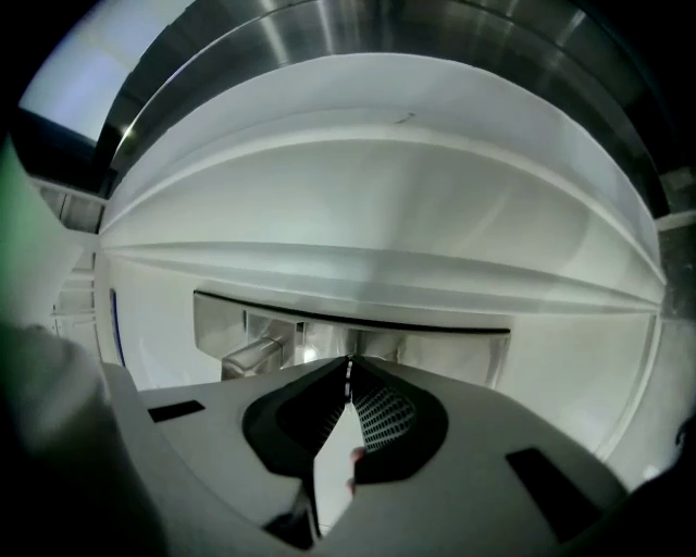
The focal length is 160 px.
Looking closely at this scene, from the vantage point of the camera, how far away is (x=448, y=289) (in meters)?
0.088

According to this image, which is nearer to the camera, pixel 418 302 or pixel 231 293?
pixel 418 302

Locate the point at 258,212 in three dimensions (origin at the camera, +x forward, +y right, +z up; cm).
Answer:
(9.5, -6.0, 4.2)

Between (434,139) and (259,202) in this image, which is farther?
(259,202)

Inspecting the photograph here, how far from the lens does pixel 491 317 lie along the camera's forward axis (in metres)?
0.097

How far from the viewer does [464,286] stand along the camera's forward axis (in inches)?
3.36

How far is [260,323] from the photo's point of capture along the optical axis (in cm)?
13.1

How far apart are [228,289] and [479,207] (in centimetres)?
20.9

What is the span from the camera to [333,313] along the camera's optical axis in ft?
0.416

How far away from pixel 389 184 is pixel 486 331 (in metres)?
0.130

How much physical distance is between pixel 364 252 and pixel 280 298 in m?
0.086

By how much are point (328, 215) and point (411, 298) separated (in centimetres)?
6.8

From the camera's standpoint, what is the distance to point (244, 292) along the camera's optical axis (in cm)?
13.7

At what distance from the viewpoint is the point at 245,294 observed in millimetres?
138

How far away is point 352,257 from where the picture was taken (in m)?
0.094

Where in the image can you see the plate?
[456,345]

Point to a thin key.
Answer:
[348,372]

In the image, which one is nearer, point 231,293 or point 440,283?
point 440,283

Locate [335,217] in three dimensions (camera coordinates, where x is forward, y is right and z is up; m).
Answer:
(0.088, -0.008, 0.033)
